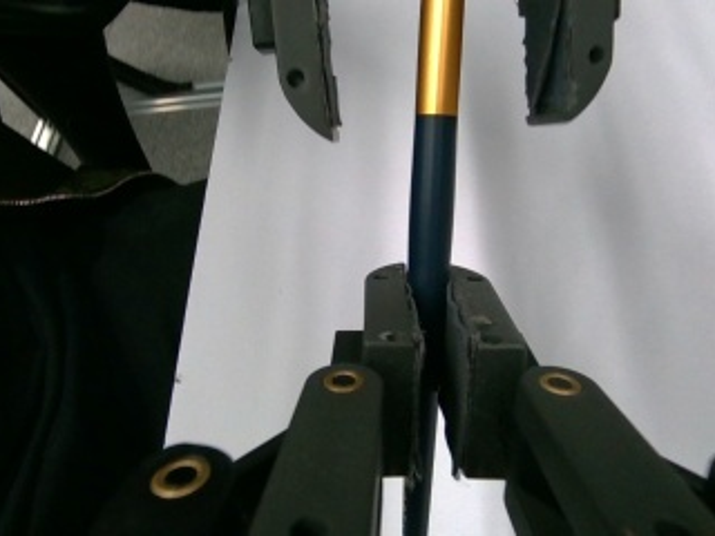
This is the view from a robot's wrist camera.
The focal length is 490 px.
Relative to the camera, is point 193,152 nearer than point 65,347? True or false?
False

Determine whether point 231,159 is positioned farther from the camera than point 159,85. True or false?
False

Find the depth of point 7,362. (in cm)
Roughly 27.8cm

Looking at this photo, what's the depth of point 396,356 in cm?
Roughly 7.4cm

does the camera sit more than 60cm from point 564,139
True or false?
False

